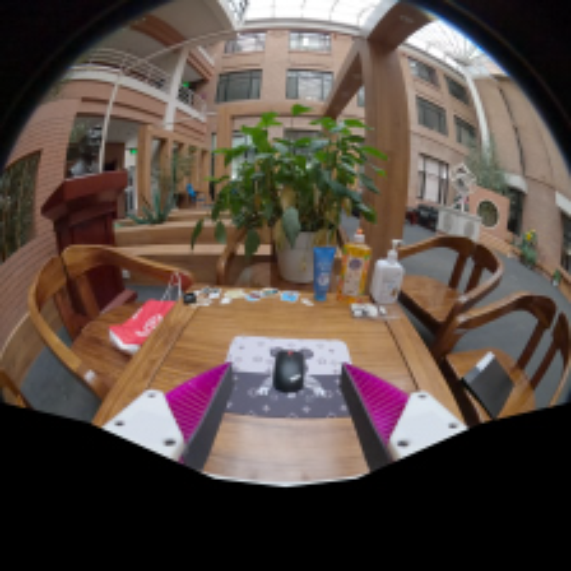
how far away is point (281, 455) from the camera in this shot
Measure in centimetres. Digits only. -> 25.0
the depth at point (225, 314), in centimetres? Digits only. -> 57.4
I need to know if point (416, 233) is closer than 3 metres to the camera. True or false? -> False
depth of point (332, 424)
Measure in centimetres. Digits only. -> 30.1
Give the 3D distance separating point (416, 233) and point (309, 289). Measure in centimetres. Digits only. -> 510.6
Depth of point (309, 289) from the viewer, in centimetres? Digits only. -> 110.1
